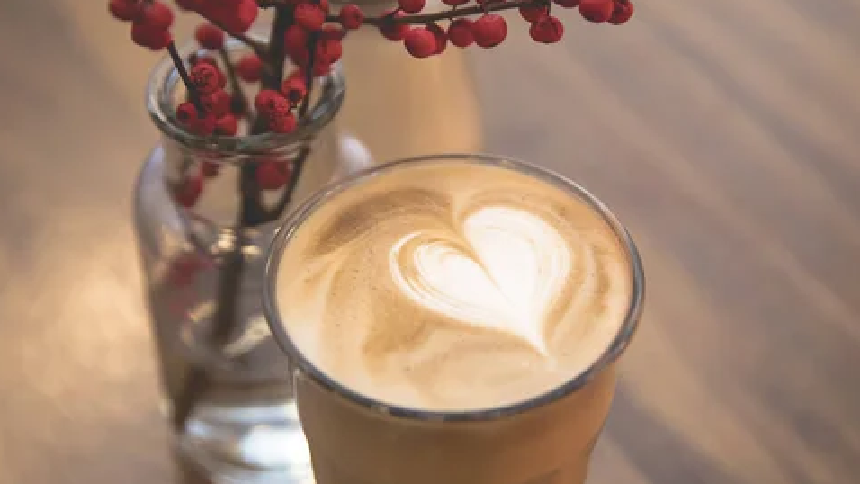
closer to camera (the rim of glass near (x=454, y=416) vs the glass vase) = rim of glass
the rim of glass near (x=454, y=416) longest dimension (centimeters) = 8.8
